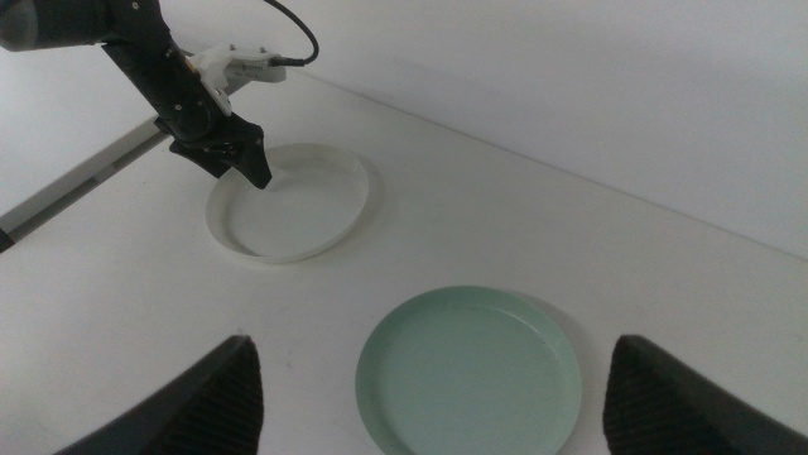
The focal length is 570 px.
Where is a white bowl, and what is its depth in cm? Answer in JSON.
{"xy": [297, 201], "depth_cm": 65.8}
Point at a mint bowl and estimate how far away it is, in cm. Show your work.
Pixel: (470, 372)
Edge pixels: (357, 370), (580, 370)
Span in the image = 580 - 357 = 223 px
Real span ≈ 18.8 cm
Distance from the camera = focal length × real span / span in the image = 570 × 18.8 / 223 = 48.1 cm
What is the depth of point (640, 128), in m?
0.560
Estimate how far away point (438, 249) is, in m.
0.596
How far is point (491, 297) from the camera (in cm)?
53.7
